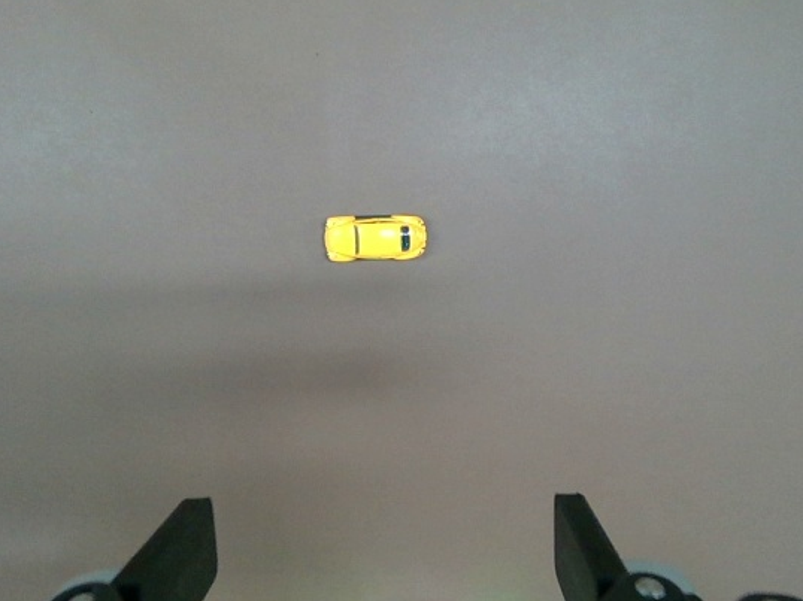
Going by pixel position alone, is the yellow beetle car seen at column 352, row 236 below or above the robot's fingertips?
In the 2D image, the yellow beetle car seen at column 352, row 236 is above the robot's fingertips.
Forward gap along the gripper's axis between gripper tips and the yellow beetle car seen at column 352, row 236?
The yellow beetle car seen at column 352, row 236 is 0.423m ahead.
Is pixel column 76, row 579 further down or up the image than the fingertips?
Pixel column 76, row 579 is further down in the image.
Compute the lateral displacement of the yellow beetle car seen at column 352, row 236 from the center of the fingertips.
0.056m left.
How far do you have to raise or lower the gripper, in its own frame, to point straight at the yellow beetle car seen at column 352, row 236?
You'd move 0.069m up.
